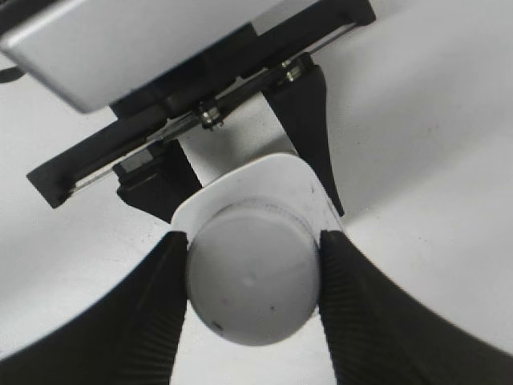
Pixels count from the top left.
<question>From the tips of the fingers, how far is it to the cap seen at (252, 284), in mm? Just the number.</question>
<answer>18</answer>
